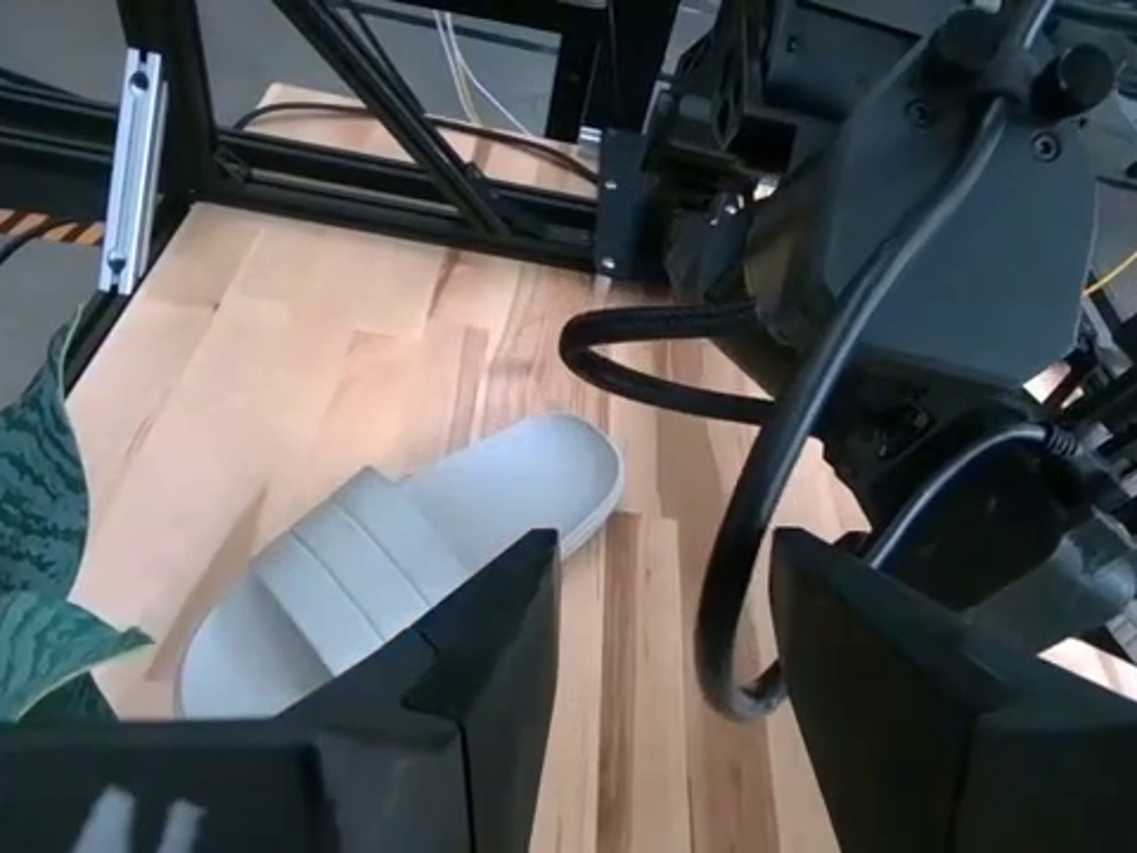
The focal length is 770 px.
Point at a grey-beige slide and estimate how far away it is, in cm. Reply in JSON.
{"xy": [401, 536], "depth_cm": 35.7}
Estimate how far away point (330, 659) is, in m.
0.33
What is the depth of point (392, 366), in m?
0.51
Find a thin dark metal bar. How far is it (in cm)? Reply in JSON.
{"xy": [380, 93], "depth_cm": 51.7}
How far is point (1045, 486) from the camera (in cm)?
19.5
